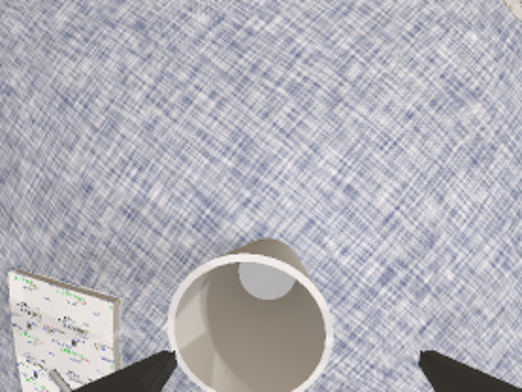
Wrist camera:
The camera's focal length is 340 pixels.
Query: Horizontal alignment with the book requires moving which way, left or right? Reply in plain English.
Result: In this image, the book sits on the gripper's left.
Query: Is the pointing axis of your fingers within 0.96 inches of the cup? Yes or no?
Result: No.
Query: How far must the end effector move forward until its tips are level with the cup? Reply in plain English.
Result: Along the gripper's pointing direction, the cup lies ahead of the fingertips by 3.3 inches.
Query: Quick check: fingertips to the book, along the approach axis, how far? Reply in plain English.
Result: The gripper's remaining advance to be level with the book is 4.3 inches.
